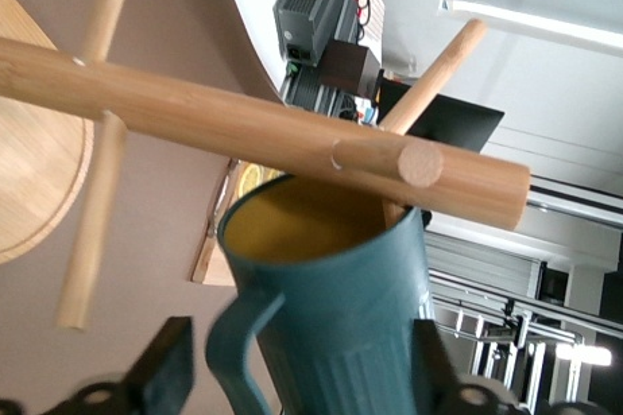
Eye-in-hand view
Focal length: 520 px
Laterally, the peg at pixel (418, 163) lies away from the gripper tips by 4 centimetres right.
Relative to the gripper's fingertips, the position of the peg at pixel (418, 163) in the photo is higher.
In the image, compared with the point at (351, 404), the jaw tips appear higher.
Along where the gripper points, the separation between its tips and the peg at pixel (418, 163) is 2 centimetres.
